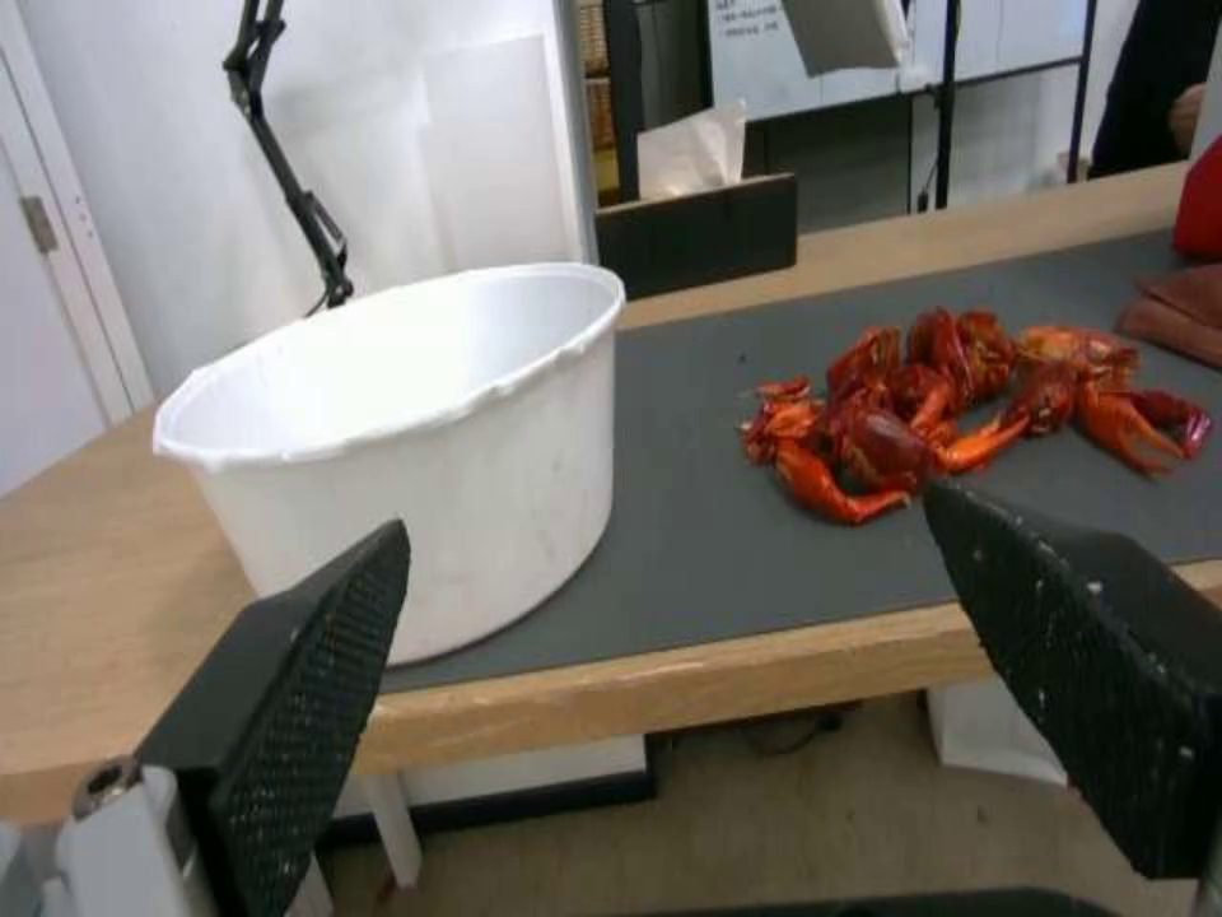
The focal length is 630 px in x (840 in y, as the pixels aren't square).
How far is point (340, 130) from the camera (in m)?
0.817
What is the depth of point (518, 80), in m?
0.805
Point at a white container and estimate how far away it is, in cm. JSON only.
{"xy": [472, 450], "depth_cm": 25.4}
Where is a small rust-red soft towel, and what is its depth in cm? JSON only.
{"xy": [1178, 313], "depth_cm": 42.6}
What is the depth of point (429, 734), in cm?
27.6
